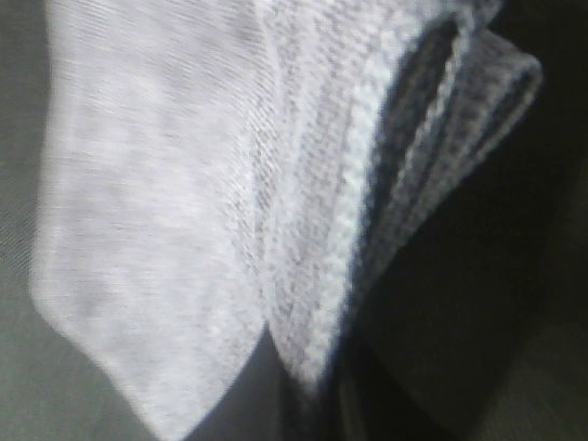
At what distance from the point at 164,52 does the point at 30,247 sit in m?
0.14

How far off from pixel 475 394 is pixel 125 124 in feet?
0.50

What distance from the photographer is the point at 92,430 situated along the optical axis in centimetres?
26.8

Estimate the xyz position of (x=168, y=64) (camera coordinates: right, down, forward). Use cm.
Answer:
(-4.3, -5.4, 18.7)

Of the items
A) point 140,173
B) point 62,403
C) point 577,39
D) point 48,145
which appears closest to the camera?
point 577,39

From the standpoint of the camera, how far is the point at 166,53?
0.19m

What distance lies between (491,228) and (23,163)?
22.2 centimetres

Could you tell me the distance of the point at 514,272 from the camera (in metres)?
0.14

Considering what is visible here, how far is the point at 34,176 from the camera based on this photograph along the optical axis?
0.859 ft

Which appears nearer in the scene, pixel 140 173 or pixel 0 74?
pixel 140 173

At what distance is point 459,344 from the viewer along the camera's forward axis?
0.15 m

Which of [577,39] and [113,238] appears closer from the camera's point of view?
[577,39]

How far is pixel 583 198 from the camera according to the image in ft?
0.42

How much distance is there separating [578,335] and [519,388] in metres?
0.02

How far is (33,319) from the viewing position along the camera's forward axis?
0.28m

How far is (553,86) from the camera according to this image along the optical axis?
127 millimetres

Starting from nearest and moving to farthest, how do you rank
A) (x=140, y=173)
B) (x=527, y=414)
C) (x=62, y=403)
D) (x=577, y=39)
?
(x=577, y=39), (x=527, y=414), (x=140, y=173), (x=62, y=403)

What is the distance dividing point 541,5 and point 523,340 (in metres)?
0.08

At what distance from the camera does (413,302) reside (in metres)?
0.16

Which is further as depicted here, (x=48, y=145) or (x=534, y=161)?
(x=48, y=145)

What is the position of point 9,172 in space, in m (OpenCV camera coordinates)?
(-0.142, -0.024, 0.274)

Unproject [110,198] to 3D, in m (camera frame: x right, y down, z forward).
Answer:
(-0.073, -0.009, 0.219)

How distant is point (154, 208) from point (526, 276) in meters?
0.13
